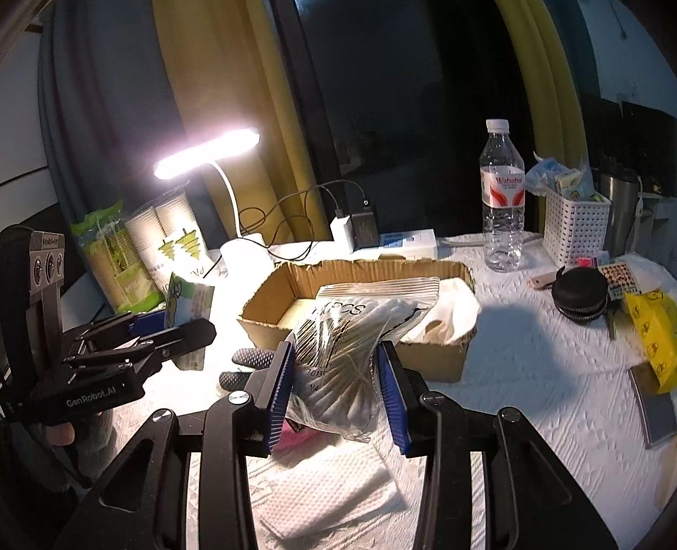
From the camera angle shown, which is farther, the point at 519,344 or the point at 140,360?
the point at 519,344

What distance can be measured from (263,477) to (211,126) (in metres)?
0.667

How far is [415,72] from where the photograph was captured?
0.623 meters

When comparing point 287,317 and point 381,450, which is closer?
point 381,450

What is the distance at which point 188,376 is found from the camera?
1.034 ft

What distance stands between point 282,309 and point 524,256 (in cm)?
41.2

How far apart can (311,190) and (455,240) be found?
0.380m

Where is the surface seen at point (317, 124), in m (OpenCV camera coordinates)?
(-0.063, -0.468, 0.725)

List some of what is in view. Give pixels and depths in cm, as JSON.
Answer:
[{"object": "box", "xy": [429, 363], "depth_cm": 22.3}, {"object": "swab bag", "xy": [352, 341], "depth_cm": 11.4}]

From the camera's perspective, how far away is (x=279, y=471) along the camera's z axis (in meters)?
0.192

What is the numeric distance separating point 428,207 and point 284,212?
0.475m

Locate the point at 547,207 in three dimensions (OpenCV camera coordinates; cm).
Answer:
(35.9, -11.6, 33.8)

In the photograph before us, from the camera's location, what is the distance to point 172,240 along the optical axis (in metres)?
0.446

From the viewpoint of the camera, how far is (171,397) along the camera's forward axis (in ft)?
0.929

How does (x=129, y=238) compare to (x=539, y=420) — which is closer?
(x=539, y=420)

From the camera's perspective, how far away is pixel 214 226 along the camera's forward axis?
681mm

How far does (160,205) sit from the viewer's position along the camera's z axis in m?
0.419

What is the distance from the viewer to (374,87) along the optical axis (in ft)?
2.176
